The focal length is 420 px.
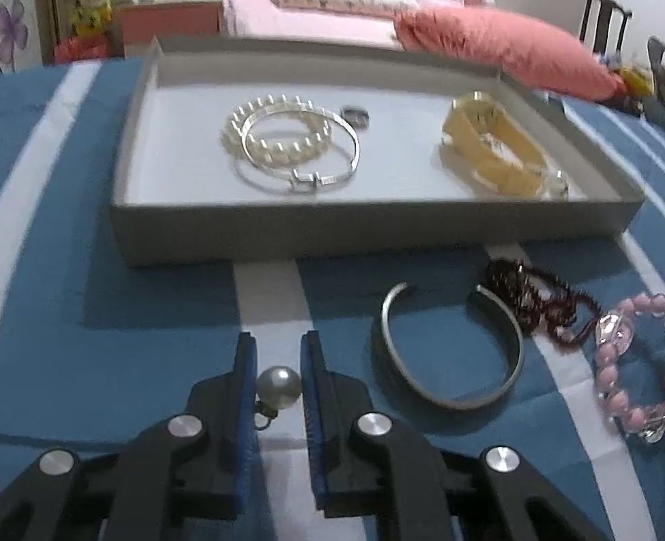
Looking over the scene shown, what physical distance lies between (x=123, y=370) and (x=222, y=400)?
75mm

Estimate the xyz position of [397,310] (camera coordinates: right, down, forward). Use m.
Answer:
(0.028, 0.017, 0.178)

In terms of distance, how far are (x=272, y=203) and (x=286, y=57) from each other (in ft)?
0.679

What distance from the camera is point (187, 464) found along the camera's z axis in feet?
0.215

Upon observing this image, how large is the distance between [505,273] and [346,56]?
0.750 feet

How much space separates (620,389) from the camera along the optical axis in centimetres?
16.5

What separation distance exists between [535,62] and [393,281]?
1.262 meters

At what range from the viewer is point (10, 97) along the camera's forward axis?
0.801 feet

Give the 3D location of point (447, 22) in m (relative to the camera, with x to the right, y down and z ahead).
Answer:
(0.386, -0.767, 1.121)

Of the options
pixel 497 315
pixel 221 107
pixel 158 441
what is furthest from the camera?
pixel 221 107

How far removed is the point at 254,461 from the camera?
124 mm

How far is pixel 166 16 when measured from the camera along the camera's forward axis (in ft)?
4.812

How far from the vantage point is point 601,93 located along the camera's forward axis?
46.76 inches

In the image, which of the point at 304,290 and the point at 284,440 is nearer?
the point at 284,440

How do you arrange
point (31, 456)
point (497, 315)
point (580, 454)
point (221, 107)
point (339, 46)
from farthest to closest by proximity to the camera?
point (339, 46) → point (221, 107) → point (497, 315) → point (580, 454) → point (31, 456)

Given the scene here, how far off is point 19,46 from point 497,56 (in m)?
1.806

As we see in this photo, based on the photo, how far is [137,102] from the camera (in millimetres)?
202

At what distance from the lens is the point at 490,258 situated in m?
0.211

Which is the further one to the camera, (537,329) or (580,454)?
(537,329)

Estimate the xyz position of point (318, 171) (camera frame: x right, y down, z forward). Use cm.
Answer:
(-0.8, -5.6, 23.2)

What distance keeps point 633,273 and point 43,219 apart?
0.357 metres

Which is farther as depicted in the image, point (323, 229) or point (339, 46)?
point (339, 46)

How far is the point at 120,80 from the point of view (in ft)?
0.916
